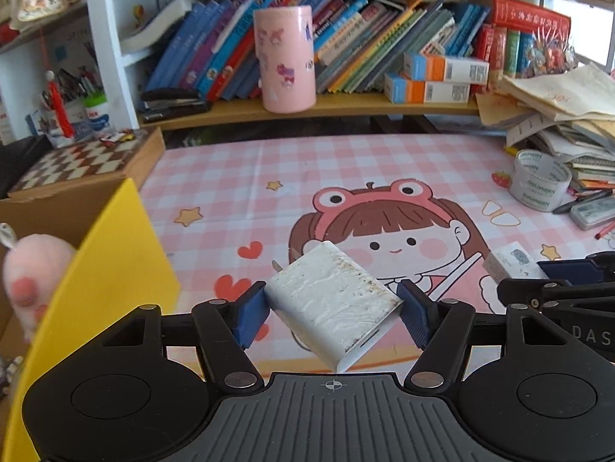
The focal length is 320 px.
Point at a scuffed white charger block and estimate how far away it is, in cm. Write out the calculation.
Position in the image: (334, 305)
Opposite edges: (294, 337), (366, 270)
Size in pixels = sqrt((366 - 294)^2 + (337 - 270)^2) = 98 px
Physical size: about 4.3 cm
Distance from the camera = focal length * physical size / size in pixels = 320 * 4.3 / 98 = 14.0 cm
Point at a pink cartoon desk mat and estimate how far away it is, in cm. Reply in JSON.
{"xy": [377, 170], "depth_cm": 40.5}
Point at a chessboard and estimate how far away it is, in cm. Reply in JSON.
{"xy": [82, 162], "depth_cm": 36.1}
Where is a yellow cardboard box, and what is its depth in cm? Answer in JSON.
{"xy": [103, 277], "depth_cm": 14.5}
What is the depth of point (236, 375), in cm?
6.0
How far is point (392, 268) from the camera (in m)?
0.28
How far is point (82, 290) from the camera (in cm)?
12.4
